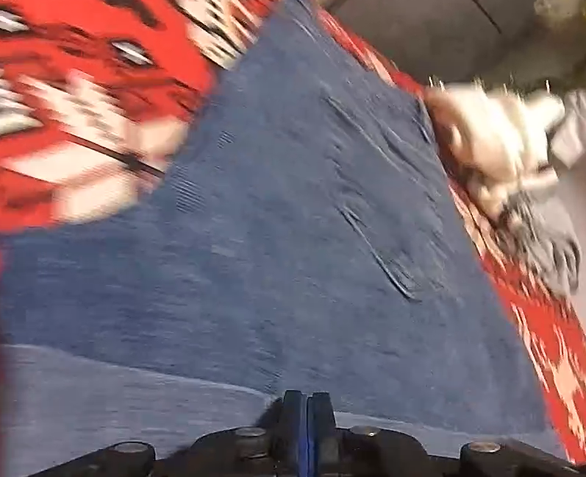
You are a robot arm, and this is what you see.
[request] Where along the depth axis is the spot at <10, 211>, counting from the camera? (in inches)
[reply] Approx. 6.0 in.
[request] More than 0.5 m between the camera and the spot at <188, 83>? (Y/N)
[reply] N.
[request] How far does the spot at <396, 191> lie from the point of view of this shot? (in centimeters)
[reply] Approx. 35.2 cm.
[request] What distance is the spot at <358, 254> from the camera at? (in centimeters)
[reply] Approx. 27.4 cm.
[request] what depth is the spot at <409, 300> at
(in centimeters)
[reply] Approx. 28.7 cm.
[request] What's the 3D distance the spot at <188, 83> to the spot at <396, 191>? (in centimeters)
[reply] Approx. 15.3 cm.
